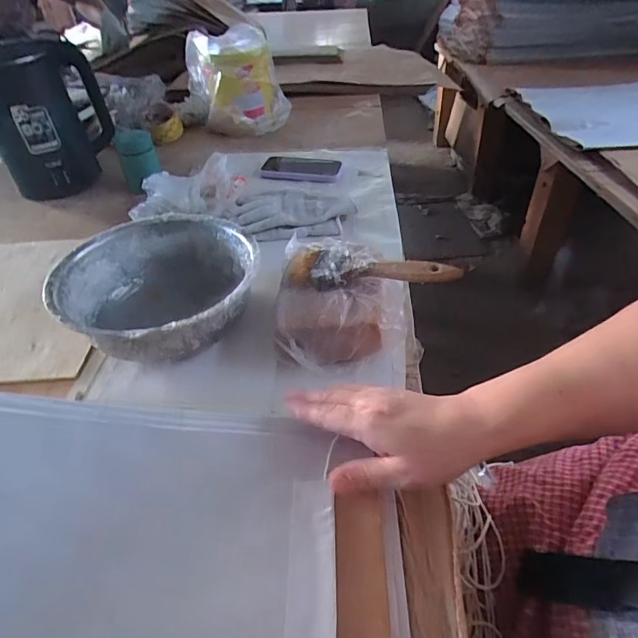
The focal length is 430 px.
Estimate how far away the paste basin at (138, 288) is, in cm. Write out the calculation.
Edges: (42, 288), (251, 288)
True size ≈ 24.1 cm
Size in pixels = 251 - 42 = 209 px
Distance from the camera = focal length · true size / size in pixels = 430 · 24.1 / 209 = 49.6 cm
